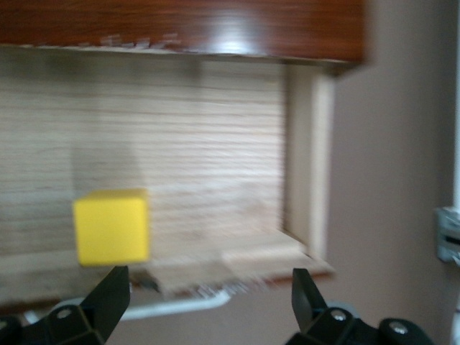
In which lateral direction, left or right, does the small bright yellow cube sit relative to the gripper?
left

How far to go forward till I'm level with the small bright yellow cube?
3.1 centimetres

